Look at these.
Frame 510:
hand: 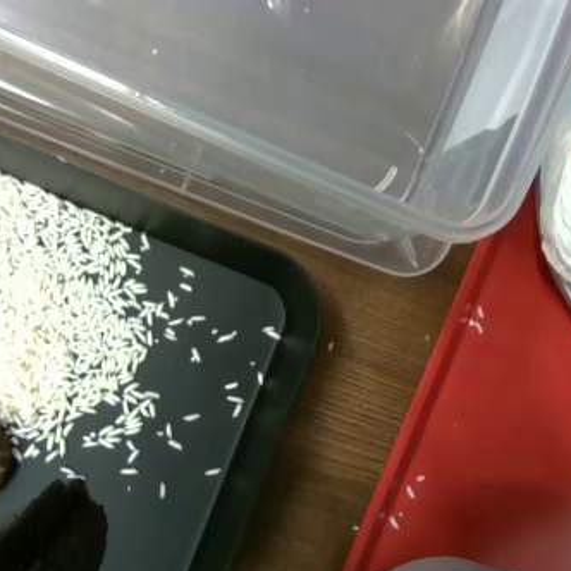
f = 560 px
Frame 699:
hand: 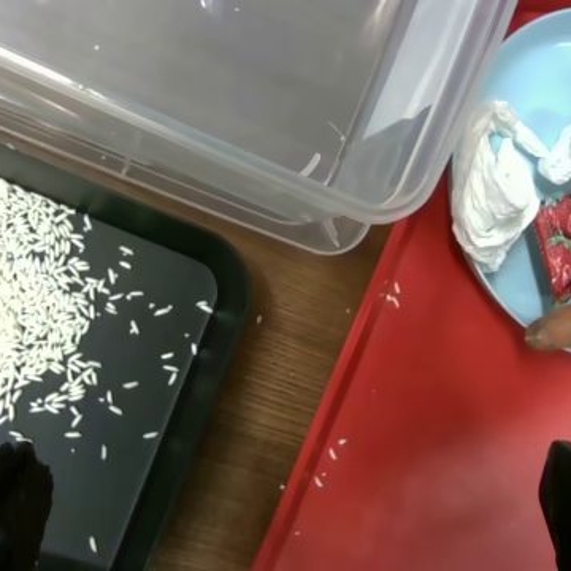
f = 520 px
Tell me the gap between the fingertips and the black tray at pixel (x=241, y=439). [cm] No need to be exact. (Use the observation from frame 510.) 16 centimeters
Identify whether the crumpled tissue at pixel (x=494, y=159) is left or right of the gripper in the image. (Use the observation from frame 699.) right
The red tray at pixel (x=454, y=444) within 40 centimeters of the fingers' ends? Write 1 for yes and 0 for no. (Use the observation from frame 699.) 1
